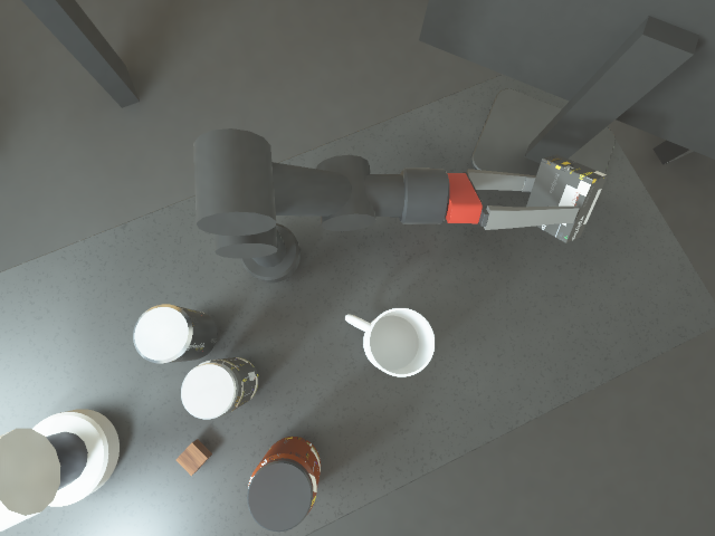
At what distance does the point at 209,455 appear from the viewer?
564mm

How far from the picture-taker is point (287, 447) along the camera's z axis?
0.516m

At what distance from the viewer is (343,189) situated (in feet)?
1.481

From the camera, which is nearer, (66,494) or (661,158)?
(66,494)

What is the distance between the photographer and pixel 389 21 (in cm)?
163.7

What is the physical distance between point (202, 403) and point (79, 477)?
23.2 cm

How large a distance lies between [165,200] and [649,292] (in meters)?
1.460

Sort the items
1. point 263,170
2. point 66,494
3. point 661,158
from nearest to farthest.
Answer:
point 263,170
point 66,494
point 661,158

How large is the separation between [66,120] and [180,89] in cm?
43.6

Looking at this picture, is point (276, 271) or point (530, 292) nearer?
point (276, 271)

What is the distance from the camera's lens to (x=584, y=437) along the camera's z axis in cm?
135.1

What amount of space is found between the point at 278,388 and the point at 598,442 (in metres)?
1.272

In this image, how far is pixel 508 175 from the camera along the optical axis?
531 millimetres

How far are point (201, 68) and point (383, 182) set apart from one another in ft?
4.723

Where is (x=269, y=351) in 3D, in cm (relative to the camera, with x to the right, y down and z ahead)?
(-13.4, 12.7, 60.5)

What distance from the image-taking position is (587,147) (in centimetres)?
67.9

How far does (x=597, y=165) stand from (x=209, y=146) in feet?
2.082

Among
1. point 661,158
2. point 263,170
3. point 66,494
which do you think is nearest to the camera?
point 263,170

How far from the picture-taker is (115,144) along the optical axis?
149.1cm

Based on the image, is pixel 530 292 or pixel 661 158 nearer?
pixel 530 292

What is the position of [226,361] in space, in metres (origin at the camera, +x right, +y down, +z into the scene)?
(-0.167, 0.119, 0.505)

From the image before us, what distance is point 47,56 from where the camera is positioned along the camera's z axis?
1551mm

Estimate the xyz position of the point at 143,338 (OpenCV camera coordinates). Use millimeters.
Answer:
(-267, 89, 495)
